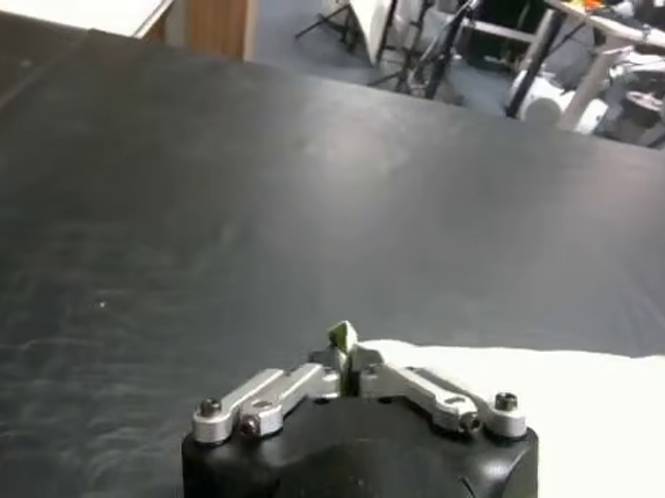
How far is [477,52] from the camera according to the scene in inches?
147.58

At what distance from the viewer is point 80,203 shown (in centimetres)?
28.3

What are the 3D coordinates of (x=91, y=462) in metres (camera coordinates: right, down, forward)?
(-0.097, 0.085, 0.175)

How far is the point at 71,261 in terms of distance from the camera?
24.7 cm

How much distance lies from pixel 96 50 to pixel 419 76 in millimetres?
2026

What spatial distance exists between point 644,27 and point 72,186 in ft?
6.016

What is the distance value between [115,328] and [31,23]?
1.366 ft

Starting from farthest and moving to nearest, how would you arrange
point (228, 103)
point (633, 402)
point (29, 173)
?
point (228, 103)
point (29, 173)
point (633, 402)

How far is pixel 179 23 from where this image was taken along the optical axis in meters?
0.986

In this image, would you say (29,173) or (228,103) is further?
(228,103)

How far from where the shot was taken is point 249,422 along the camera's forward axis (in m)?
0.156

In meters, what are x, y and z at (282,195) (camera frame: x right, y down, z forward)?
(-0.038, -0.041, 0.341)

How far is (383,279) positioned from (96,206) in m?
0.194

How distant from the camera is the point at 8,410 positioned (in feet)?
0.597

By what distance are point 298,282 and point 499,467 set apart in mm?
162

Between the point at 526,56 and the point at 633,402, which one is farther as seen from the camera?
the point at 526,56

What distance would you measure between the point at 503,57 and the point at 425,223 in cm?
400.2

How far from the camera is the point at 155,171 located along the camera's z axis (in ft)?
1.070

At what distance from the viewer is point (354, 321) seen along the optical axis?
0.265 m

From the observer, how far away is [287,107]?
0.453 m

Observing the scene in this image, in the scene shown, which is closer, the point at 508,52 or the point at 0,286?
the point at 0,286

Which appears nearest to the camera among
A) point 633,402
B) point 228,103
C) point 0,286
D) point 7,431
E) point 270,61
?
point 7,431

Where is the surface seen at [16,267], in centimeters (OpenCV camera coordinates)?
(-17.0, 1.0, 23.6)
